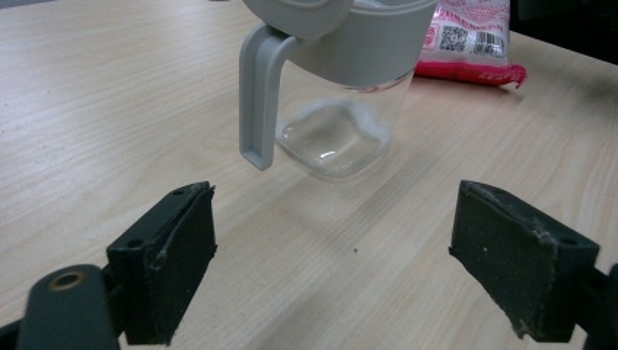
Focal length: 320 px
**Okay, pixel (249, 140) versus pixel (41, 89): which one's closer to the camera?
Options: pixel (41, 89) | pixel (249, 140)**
pixel (249, 140)

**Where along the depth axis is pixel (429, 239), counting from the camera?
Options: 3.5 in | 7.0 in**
7.0 in

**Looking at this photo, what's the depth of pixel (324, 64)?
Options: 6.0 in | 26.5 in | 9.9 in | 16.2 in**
6.0 in

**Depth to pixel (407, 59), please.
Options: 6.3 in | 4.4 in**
6.3 in

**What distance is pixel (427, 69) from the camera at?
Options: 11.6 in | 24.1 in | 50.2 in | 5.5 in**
11.6 in

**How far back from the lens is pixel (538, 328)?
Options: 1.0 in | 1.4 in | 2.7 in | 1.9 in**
2.7 in

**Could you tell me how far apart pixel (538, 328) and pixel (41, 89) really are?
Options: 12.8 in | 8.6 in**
12.8 in

